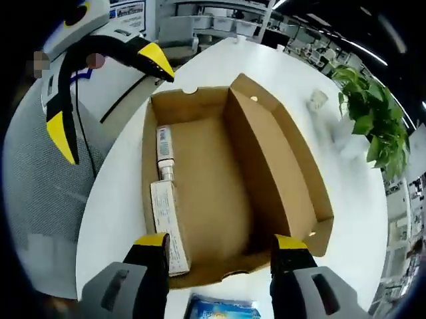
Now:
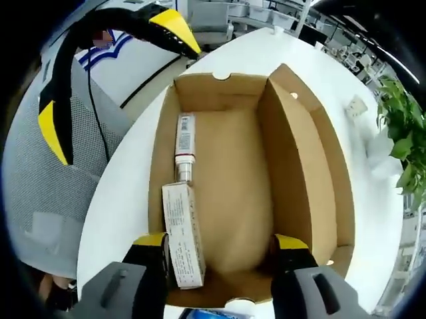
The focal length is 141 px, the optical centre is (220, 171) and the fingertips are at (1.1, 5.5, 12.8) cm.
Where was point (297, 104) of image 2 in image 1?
[258, 106]
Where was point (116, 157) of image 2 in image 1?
[103, 171]
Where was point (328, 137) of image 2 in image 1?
[290, 130]
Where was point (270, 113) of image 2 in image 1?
[234, 118]
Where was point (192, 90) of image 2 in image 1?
[166, 105]
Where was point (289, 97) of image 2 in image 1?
[249, 101]
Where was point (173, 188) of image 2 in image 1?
[160, 184]
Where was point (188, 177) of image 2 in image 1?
[170, 178]
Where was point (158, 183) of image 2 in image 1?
[146, 184]
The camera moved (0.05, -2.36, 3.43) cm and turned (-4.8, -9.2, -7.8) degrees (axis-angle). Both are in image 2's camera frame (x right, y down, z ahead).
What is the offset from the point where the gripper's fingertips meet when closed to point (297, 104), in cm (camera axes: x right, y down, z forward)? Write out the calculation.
In image 1: (258, 106)
Lens distortion: too large to triangulate
Depth by eye ≈ 21.4 cm
Right of the camera ≈ 14.6 cm
Down from the camera ≈ -12.5 cm
Offset = (right, down, depth) − fingertips = (14.6, -12.5, 21.4) − (1.1, 5.5, 12.8) = (13.5, -18.0, 8.6) cm
Between the fingers? no
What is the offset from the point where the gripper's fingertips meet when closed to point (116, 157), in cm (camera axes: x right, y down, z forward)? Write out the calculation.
In image 1: (103, 171)
Lens distortion: too large to triangulate
Depth by eye ≈ 21.8 cm
Right of the camera ≈ -20.1 cm
Down from the camera ≈ -2.6 cm
Offset = (right, down, depth) − fingertips = (-20.1, -2.6, 21.8) − (1.1, 5.5, 12.8) = (-21.2, -8.1, 9.0) cm
Between the fingers? no
